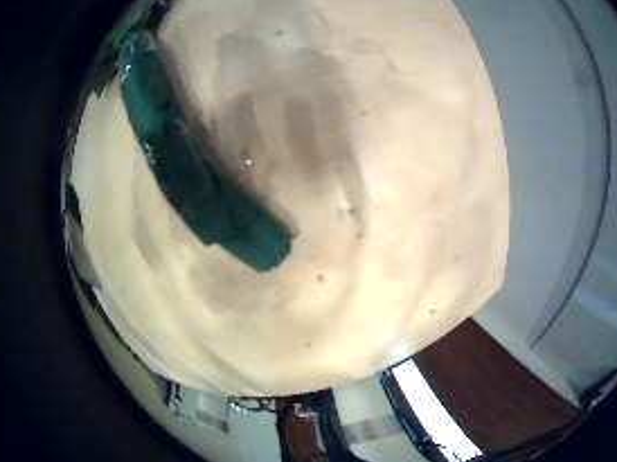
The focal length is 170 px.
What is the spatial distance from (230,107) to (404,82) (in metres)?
0.135

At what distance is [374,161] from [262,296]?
0.505 feet

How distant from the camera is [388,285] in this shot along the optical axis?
0.512 feet

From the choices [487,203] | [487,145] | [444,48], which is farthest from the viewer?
[487,203]

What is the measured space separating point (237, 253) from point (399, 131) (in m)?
0.145

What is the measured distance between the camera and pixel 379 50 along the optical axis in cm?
7.5

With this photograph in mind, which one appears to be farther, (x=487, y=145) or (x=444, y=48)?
(x=487, y=145)

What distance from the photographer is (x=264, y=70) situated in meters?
0.090

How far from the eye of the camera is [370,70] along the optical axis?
3.30 inches

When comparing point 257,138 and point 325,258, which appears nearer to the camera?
point 257,138

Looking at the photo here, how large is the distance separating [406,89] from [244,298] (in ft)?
0.766

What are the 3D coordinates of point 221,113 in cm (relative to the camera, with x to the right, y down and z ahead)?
(-7.0, -7.8, 10.4)

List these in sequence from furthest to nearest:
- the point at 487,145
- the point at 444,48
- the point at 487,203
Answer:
the point at 487,203 → the point at 487,145 → the point at 444,48

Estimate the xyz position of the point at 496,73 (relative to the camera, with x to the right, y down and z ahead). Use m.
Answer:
(0.336, -0.296, 0.086)

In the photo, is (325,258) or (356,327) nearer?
(325,258)

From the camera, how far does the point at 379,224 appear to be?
131 mm

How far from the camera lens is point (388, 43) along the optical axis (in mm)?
71

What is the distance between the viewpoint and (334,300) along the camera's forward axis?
0.162 metres

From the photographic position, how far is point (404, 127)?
0.324 feet

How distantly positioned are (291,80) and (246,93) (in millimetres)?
34

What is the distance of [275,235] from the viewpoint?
4.58 inches

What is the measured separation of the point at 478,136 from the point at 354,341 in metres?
0.277

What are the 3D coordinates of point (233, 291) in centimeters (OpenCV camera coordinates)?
(-7.3, 5.8, 16.1)
